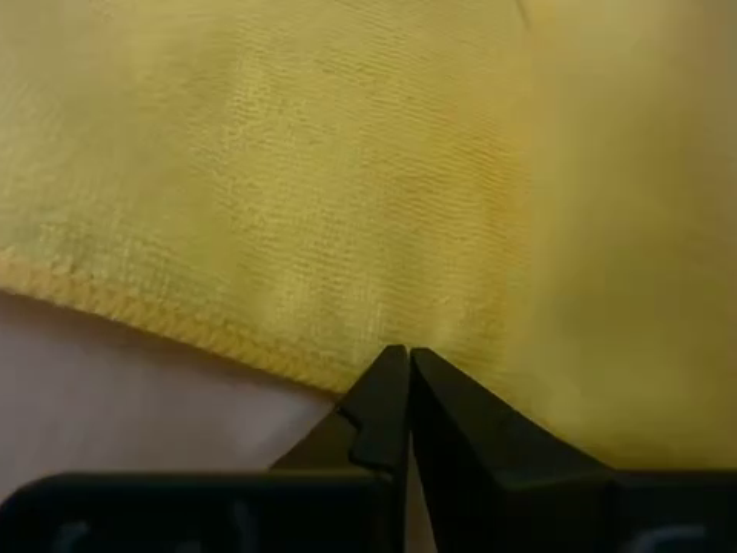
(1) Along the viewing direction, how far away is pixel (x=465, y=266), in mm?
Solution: 113 mm
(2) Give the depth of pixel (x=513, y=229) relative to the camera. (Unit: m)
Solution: 0.123 m
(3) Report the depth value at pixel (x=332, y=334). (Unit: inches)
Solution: 3.8 in
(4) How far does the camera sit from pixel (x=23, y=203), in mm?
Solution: 82 mm
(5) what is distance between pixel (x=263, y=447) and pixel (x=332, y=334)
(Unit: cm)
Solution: 2.5 cm
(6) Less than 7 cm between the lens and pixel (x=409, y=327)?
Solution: No
